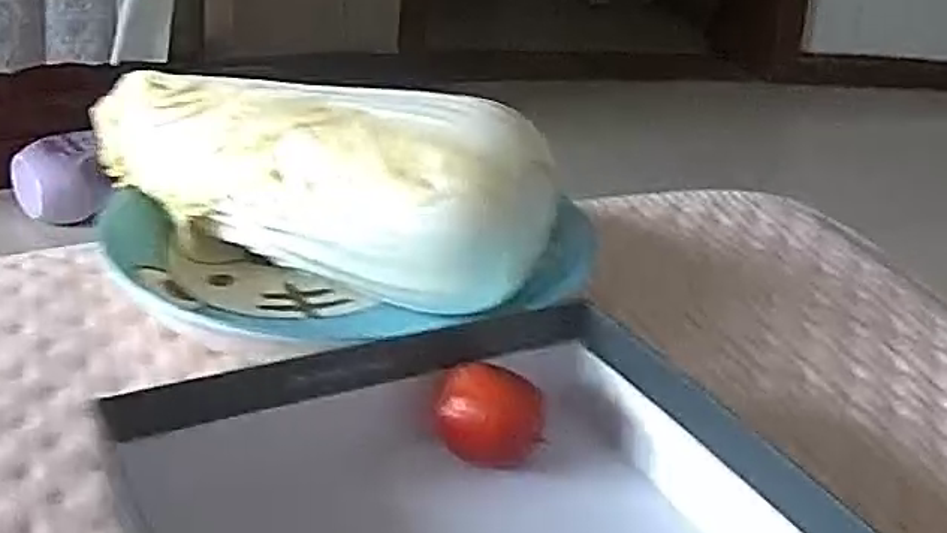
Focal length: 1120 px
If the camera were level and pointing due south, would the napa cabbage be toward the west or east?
East.
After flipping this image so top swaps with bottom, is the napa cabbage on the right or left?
Left.
